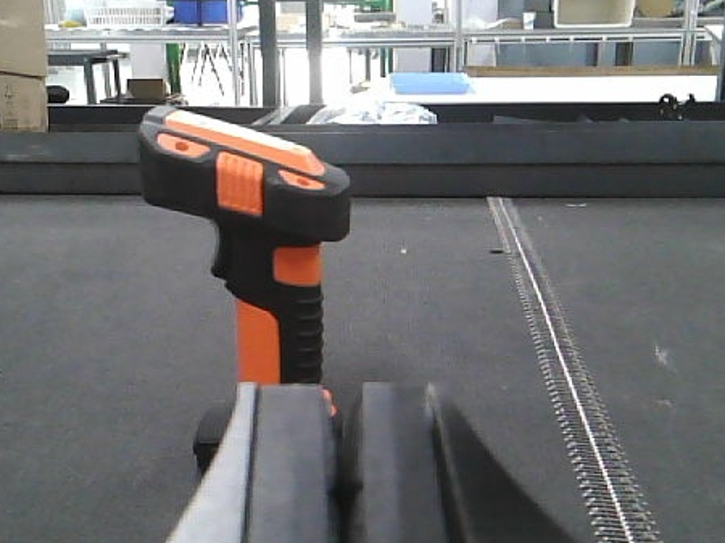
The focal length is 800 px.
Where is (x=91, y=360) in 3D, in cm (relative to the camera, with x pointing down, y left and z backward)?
(6.1, 18.6, -55.1)

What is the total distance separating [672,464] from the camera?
1.415 ft

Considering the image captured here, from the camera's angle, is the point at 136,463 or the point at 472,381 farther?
the point at 472,381

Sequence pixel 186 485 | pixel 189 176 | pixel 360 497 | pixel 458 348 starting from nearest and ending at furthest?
pixel 360 497, pixel 189 176, pixel 186 485, pixel 458 348

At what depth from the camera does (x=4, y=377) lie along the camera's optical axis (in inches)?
20.81

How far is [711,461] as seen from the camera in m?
0.434

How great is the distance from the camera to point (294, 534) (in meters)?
0.088

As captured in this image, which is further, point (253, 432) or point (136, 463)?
point (136, 463)

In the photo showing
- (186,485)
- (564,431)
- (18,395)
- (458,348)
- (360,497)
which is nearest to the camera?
(360,497)

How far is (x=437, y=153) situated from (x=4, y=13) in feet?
2.131

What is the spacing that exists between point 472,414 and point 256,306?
6.10 inches

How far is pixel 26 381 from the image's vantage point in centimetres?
52.4

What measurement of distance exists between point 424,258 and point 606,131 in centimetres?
32.9

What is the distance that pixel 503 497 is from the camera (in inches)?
3.54

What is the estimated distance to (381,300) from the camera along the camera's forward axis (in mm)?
652

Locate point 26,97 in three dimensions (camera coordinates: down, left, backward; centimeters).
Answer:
(-26.4, 50.8, -119.2)

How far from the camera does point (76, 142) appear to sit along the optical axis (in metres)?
0.978

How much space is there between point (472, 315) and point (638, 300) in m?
0.136

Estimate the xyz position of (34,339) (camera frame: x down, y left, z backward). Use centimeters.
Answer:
(4.9, 24.0, -58.6)

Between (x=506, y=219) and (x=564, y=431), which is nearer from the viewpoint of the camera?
(x=564, y=431)

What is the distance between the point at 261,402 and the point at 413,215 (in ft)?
2.575

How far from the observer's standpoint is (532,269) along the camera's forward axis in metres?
0.714

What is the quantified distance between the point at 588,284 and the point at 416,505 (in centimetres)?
61.7
